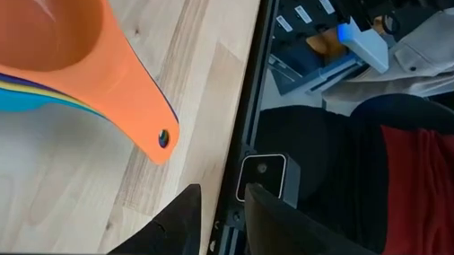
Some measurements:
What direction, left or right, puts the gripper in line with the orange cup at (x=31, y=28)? left
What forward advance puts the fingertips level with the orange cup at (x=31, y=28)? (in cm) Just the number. 7.2
